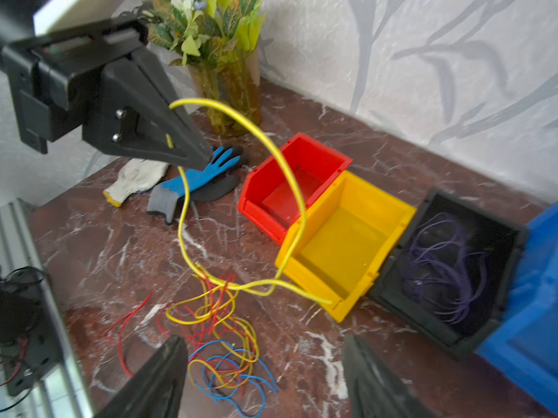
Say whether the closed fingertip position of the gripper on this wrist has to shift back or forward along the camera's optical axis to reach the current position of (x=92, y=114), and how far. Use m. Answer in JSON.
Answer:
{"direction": "forward", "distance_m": 0.056}

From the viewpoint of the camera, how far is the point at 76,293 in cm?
38.5

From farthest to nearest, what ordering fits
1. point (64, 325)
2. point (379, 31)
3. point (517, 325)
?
point (379, 31) → point (64, 325) → point (517, 325)

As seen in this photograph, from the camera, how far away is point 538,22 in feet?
1.192

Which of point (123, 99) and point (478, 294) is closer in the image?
point (123, 99)

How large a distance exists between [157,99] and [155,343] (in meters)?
0.333

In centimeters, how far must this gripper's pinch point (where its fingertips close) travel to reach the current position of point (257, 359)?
27.1

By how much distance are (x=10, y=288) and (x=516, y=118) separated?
91.9 cm

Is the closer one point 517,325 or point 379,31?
point 517,325

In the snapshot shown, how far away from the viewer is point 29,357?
32.0 cm

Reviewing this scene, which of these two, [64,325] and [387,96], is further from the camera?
[387,96]

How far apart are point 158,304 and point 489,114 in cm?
66.5

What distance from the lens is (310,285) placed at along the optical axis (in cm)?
34.1

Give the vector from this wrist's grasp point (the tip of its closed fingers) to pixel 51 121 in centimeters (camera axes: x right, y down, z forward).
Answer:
(-12.9, -10.0, 3.6)

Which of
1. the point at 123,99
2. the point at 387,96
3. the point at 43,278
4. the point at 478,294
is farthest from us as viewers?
the point at 387,96

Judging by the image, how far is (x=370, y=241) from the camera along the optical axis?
0.411 m

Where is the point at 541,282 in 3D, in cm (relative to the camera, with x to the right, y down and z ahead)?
(26.9, 7.1, 26.0)

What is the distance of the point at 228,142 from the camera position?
582mm

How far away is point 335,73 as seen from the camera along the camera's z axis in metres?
0.616

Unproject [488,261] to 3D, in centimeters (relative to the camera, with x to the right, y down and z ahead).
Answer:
(30.1, 7.1, 35.9)

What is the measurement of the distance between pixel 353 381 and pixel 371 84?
24.33 inches

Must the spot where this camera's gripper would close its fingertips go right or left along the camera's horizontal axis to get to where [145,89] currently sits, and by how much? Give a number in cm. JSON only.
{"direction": "left", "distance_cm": 8.1}

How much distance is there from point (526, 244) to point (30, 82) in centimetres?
52.4

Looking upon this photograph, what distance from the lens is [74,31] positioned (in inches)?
5.14

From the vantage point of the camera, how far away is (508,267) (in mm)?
304

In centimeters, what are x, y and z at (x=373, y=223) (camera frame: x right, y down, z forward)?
(16.2, 2.4, 42.0)

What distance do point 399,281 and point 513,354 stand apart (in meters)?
0.131
